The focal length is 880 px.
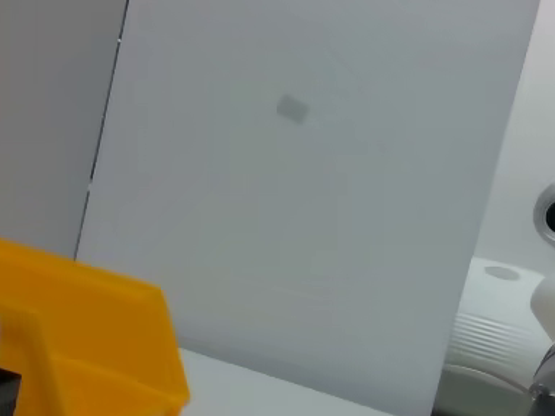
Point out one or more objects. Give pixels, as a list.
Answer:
- yellow bin (57, 360)

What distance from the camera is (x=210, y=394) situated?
0.747 meters

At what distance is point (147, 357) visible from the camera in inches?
20.96

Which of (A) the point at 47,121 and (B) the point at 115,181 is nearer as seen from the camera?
(A) the point at 47,121

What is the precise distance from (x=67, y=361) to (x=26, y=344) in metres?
0.137

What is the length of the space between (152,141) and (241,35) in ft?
0.466

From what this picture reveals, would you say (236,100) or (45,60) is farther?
(236,100)

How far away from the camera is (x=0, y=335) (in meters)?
0.416

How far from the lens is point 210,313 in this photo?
0.914 metres

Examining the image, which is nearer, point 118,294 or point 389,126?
point 118,294

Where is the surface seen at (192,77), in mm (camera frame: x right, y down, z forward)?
(-88, -135, 916)

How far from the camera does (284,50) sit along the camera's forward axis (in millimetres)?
894

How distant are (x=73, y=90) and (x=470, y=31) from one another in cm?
38.3

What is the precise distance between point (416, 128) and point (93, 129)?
329mm

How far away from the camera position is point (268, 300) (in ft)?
2.957

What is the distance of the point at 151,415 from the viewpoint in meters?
0.489

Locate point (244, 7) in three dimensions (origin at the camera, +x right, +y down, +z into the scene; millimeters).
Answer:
(-34, -202, 903)

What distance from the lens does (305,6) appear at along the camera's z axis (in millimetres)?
889
